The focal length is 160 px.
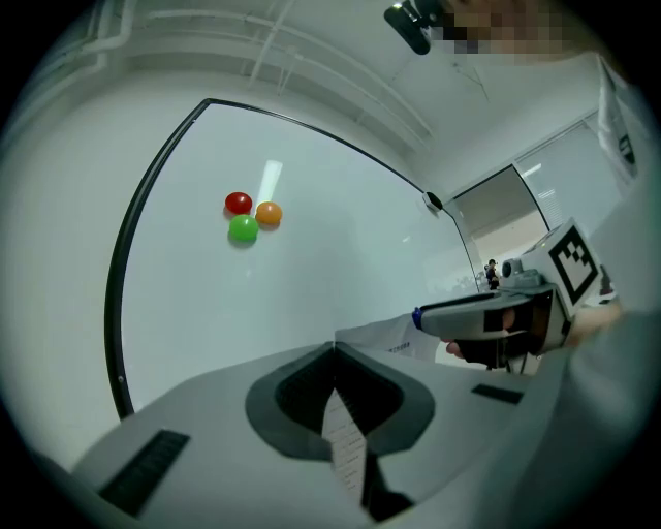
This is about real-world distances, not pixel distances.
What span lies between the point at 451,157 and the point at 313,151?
2.477 metres

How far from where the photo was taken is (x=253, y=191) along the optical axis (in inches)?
6.66

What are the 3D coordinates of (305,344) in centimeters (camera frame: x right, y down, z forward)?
(-2.6, 8.1, 14.6)

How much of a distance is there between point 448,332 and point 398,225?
26.7cm

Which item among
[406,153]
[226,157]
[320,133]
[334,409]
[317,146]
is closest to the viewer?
[334,409]

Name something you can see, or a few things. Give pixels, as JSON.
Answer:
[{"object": "paper", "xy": [346, 443]}]

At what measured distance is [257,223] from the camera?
0.523ft

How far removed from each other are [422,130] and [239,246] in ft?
9.454

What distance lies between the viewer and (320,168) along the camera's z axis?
0.254 meters

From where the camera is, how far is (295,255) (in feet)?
0.571

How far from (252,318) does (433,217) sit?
25.88 inches

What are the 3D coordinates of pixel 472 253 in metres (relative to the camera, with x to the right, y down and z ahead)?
(1.409, -0.109, 1.245)

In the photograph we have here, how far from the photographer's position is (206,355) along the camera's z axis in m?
0.097

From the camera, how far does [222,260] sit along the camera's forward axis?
0.425 ft

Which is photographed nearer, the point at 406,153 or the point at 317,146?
the point at 317,146

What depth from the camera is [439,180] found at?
174.0 centimetres

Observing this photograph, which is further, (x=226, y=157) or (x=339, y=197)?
(x=339, y=197)

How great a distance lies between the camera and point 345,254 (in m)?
0.216
